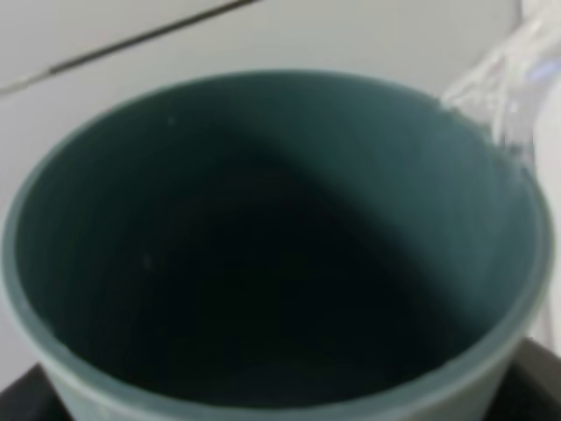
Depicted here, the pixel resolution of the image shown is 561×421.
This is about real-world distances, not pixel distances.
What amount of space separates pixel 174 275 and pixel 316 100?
58 mm

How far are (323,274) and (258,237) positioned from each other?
23 millimetres

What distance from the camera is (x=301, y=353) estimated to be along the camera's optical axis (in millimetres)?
163

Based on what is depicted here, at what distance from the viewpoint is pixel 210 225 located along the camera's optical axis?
0.460 feet

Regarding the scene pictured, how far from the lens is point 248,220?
0.474 ft

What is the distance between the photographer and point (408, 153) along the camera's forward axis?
0.124 m

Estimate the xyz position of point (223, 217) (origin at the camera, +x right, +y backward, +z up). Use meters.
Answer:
(-0.017, -0.141, -0.001)

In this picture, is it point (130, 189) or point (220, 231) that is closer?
point (130, 189)

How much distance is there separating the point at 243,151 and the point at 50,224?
0.051 metres

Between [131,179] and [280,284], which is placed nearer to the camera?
[131,179]

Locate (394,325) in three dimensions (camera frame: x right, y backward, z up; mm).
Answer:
(31, -149, -31)

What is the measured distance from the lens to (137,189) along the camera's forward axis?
4.64 inches

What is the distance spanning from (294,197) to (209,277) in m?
0.033

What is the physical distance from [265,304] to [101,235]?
0.207 feet

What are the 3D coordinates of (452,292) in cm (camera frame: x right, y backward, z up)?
(3.9, -12.6, -1.9)

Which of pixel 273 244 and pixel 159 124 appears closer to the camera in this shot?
pixel 159 124

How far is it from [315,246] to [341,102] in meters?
0.044

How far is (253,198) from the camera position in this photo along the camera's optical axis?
5.56 inches

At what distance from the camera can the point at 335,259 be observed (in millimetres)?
152

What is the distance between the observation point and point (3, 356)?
0.315m

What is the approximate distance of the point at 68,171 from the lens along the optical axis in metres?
0.098
